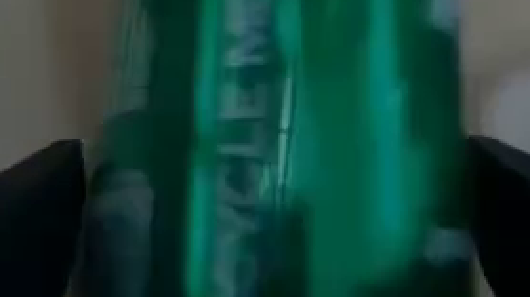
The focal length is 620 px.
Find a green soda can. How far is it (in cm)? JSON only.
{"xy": [273, 275], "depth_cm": 8.0}
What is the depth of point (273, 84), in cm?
8.6
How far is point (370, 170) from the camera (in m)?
0.084
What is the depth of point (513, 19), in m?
0.169
